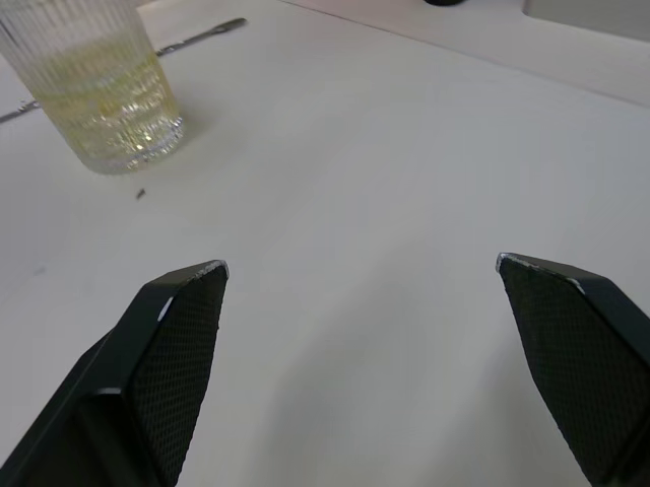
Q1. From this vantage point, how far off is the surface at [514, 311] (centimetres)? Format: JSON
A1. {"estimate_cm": 9.7}

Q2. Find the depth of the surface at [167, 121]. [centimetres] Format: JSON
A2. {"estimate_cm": 23.9}

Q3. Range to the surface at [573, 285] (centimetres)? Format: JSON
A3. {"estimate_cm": 7.1}

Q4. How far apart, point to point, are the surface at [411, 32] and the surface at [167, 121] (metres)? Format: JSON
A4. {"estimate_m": 0.201}

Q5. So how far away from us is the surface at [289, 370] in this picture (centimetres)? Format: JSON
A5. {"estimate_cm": 12.6}

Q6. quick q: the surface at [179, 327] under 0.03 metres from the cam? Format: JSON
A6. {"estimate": false}

